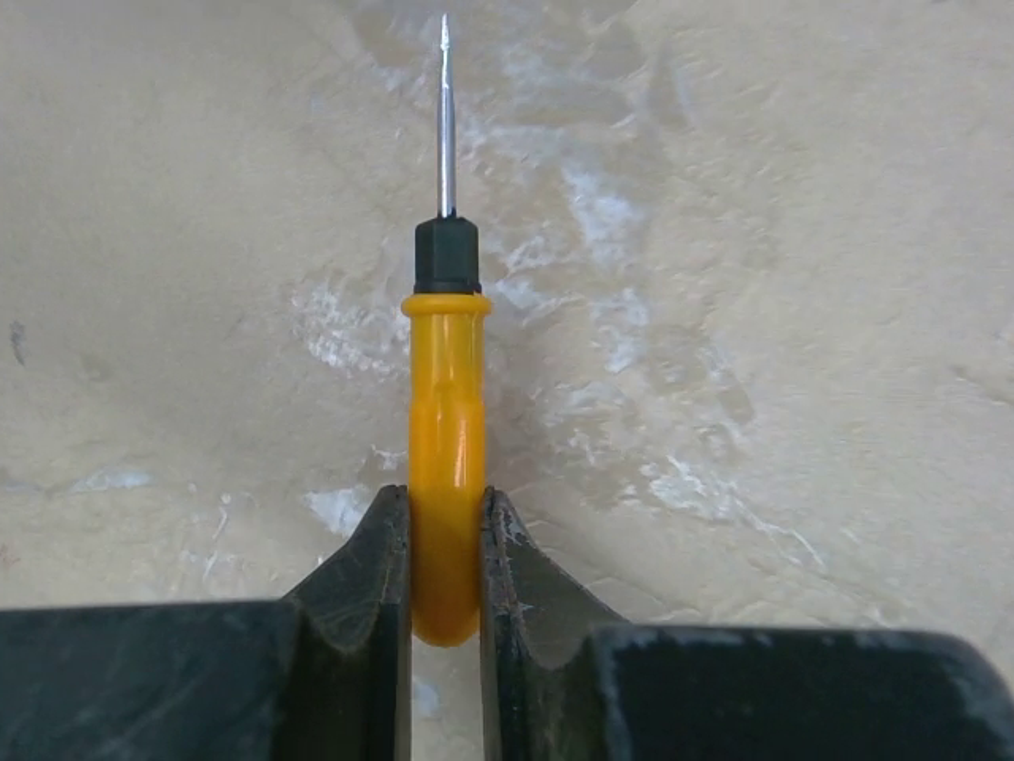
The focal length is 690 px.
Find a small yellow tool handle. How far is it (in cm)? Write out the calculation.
Location: (444, 316)
Edges: (409, 470), (484, 470)
Size in the image = 484 - 409 = 75 px
Real size ~ 1.5 cm
Depth = focal length * real size / size in the image = 690 * 1.5 / 75 = 13.8 cm
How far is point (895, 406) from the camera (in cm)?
16.5
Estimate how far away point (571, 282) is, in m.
0.178
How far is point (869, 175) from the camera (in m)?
0.172
